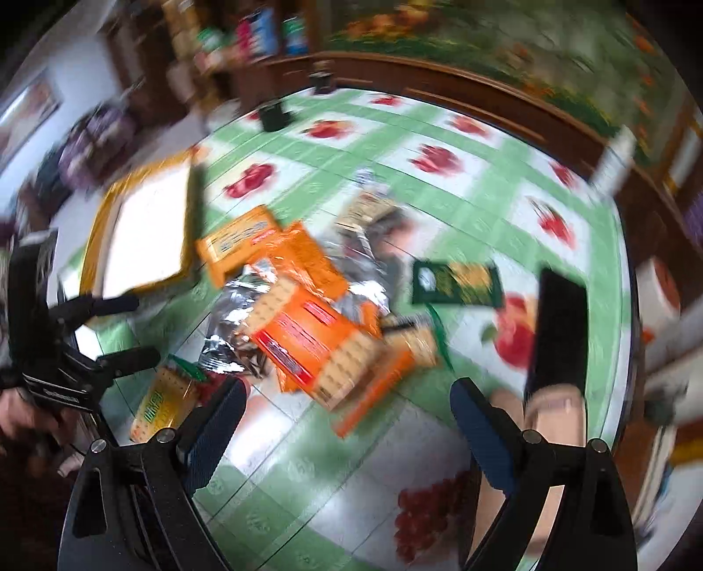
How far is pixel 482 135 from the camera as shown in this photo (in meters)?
0.409

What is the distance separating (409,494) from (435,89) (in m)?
1.343

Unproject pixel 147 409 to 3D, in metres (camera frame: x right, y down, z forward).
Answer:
(-0.195, 0.104, 0.195)

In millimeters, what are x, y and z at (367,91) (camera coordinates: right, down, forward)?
(50, -528, 520)

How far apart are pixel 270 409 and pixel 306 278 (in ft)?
0.391

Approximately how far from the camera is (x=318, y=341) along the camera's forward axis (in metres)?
0.180

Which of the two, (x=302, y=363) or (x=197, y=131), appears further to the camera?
(x=197, y=131)

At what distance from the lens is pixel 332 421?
0.674 ft

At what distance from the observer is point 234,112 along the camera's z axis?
1445mm

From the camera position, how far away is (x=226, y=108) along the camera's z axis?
1.493 m

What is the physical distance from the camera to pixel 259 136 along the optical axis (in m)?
0.429

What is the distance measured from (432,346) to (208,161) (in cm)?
48.4

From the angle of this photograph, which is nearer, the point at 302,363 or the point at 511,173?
the point at 302,363

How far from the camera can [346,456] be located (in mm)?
191

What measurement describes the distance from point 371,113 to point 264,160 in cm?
24.6

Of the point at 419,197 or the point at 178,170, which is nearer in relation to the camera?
the point at 419,197

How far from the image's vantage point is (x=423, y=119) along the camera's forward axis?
436 mm

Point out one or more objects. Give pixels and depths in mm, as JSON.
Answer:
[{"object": "yellow-rimmed white box", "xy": [149, 233], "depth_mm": 320}, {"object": "dark green packet", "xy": [457, 283], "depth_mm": 254}, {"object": "orange cracker pack", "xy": [316, 347], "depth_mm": 179}]
